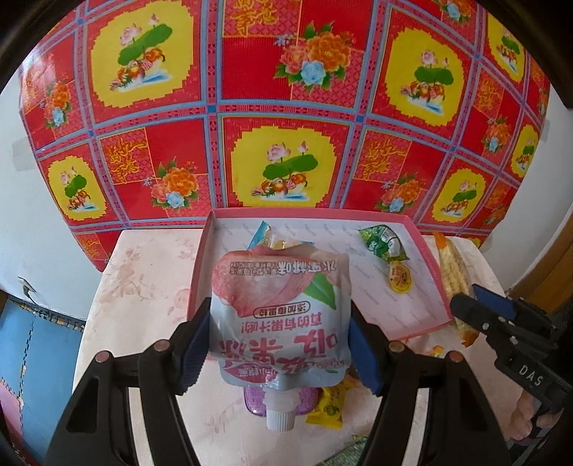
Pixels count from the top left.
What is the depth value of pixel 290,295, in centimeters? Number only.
10.0
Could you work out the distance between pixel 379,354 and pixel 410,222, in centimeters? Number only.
26.7
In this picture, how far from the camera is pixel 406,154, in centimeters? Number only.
21.7
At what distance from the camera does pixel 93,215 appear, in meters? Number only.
0.240
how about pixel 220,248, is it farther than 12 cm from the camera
Yes
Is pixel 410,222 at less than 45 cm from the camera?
Yes
